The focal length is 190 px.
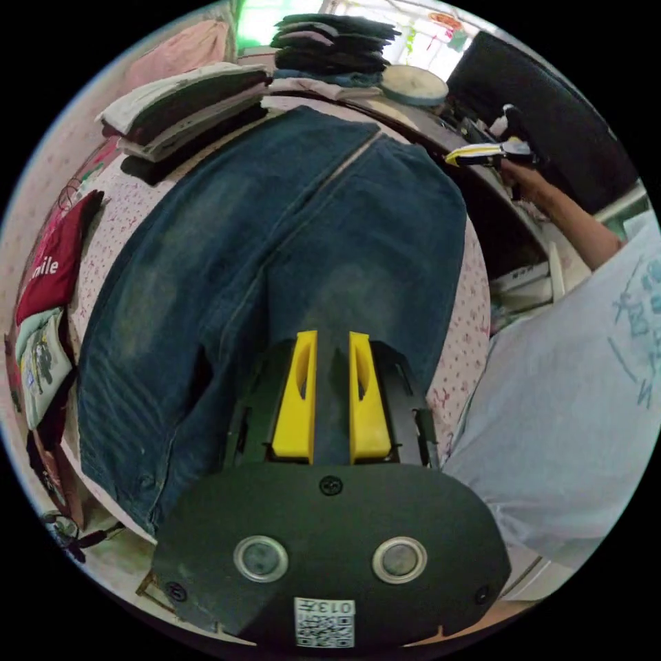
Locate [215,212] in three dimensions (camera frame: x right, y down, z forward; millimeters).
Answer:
(-166, -172, 209)

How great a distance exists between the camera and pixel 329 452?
0.562 ft

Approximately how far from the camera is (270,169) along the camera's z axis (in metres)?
0.241

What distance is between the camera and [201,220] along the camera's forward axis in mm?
201

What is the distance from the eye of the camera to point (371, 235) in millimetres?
238

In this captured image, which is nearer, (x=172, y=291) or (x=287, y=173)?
(x=172, y=291)

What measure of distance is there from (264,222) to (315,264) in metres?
0.095

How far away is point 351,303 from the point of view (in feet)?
0.671

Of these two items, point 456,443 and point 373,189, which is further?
point 373,189

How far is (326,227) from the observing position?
0.229m

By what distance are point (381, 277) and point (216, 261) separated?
0.199 m

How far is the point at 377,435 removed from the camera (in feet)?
0.217

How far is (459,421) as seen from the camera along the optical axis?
215mm

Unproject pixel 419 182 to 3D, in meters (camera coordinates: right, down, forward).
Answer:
(0.166, -0.296, 0.284)

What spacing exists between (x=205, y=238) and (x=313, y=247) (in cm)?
14.1

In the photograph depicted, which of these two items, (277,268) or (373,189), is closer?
(277,268)

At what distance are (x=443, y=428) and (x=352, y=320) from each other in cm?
18.2

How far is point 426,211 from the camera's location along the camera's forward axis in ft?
0.870

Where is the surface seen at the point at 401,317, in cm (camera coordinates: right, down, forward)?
(7.7, -2.0, 21.1)

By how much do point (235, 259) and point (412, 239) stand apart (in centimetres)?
23.9

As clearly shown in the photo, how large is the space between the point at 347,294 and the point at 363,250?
69 millimetres
